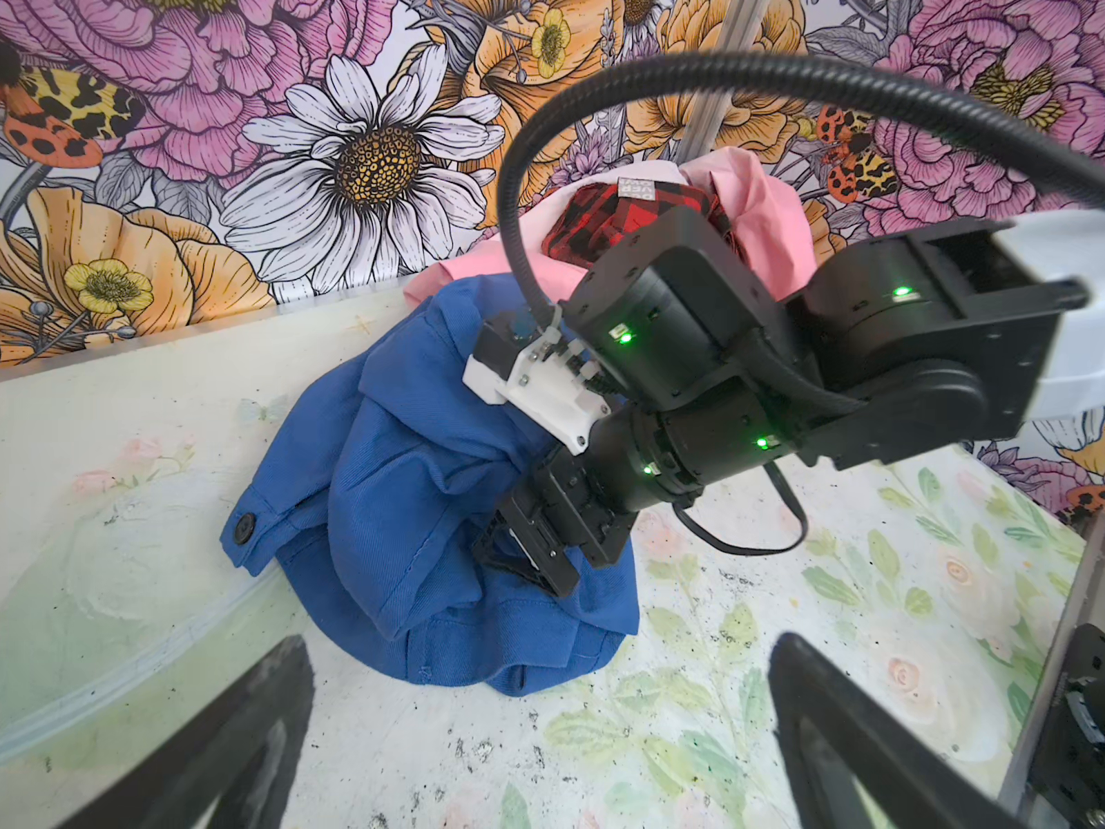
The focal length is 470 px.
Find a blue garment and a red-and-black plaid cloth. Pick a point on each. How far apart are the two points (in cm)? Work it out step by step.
Blue garment: pixel (391, 461), depth ≈ 28.6 cm
Red-and-black plaid cloth: pixel (599, 217), depth ≈ 63.0 cm
Gap across the image ≈ 31.5 cm
Depth gap = 63.0 - 28.6 = 34.4 cm
Distance = sqrt(gap across the image^2 + depth gap^2) = sqrt(31.5^2 + 34.4^2) = 46.6 cm
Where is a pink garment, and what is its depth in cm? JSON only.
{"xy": [769, 222], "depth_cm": 63.7}
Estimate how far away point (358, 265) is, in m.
0.60
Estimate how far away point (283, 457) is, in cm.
33.6
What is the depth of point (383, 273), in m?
0.62
